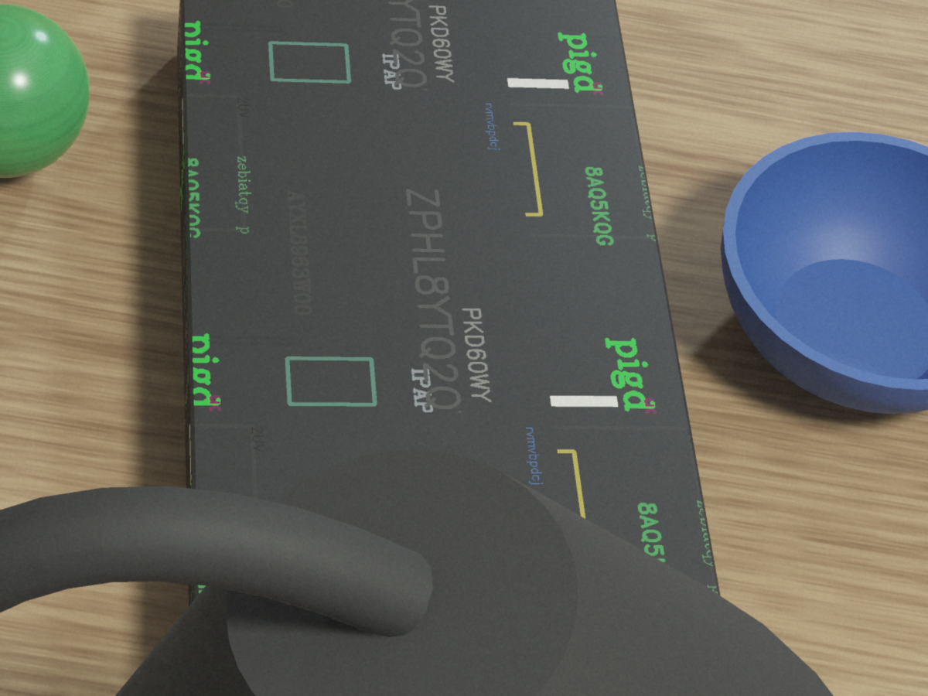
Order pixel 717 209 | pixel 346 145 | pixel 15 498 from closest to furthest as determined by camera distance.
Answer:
1. pixel 15 498
2. pixel 346 145
3. pixel 717 209

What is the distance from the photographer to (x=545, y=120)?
59.8 centimetres

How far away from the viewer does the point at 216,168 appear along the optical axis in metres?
0.57

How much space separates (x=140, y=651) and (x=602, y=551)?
25.6 cm

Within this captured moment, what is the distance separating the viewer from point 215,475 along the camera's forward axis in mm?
520

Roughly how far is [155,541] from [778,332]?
0.33 meters

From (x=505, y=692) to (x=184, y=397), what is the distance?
311mm

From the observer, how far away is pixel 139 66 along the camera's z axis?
0.63 metres

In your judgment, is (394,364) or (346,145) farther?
(346,145)

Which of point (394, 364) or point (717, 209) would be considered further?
point (717, 209)

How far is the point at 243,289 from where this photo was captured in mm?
553

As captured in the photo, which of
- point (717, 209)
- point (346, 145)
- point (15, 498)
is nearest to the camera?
point (15, 498)

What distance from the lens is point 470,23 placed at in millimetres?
616

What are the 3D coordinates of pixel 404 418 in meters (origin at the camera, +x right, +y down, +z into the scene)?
(-0.014, 0.016, 0.537)

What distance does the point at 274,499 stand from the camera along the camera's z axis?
51.9 cm

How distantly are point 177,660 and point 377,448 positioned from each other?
244 millimetres

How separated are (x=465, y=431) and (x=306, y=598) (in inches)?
10.99

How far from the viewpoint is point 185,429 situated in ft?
1.83

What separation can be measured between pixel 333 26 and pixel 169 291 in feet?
0.27

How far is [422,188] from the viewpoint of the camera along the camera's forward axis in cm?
57.9

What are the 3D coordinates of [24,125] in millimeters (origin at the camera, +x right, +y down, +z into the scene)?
(-105, -53, 571)

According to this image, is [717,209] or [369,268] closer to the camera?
[369,268]

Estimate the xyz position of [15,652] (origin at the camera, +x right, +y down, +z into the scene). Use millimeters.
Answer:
(-98, 66, 518)
